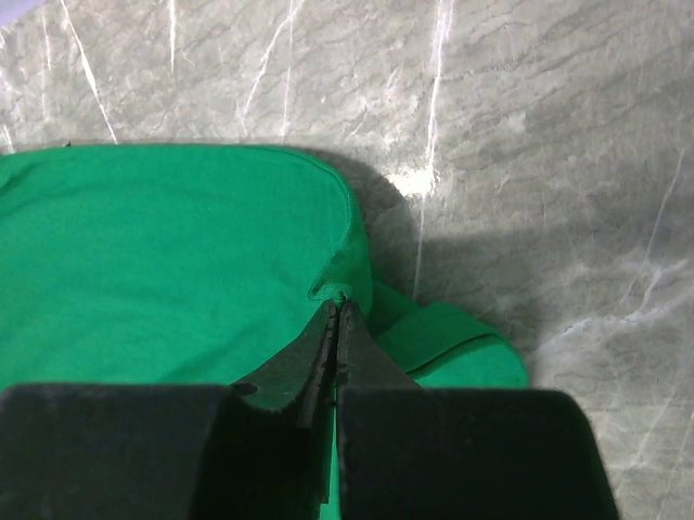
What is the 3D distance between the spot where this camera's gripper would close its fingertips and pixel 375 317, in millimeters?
56

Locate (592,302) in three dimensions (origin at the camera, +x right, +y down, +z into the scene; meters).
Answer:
(0.101, 0.019, 0.181)

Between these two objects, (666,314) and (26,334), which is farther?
(26,334)

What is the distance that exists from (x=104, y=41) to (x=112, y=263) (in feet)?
0.45

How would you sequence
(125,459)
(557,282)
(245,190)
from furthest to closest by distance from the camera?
(245,190)
(557,282)
(125,459)

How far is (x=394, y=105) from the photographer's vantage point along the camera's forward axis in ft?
0.64

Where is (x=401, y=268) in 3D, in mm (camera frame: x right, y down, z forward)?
(23, 5, 210)

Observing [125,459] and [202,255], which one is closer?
[125,459]

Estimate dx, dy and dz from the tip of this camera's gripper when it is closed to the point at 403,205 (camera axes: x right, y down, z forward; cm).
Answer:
(2.8, -4.3, 5.3)

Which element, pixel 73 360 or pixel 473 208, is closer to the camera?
pixel 473 208

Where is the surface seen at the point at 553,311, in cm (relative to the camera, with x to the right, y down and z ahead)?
(8.8, 2.4, 18.8)

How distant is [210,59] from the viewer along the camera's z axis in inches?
8.80

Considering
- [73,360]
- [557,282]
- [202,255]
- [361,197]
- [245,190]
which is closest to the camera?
[557,282]

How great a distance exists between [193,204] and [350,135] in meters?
0.10

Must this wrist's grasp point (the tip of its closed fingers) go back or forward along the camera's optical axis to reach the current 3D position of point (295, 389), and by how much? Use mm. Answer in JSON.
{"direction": "back", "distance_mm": 75}

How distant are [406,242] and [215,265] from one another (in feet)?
0.39

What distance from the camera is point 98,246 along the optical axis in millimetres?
285

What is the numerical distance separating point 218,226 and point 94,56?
12.9 cm

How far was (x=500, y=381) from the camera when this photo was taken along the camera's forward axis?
0.20 meters

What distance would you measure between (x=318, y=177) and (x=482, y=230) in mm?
83

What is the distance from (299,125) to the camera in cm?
21.3

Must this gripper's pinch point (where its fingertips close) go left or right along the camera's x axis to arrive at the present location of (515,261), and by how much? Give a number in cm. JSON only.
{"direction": "right", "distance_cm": 7.6}

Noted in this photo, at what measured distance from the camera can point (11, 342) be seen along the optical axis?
35.2 cm

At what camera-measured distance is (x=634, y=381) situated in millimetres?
182

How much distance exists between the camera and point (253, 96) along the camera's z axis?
0.22 m

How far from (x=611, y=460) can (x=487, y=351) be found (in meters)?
0.08

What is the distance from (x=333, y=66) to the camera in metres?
0.20
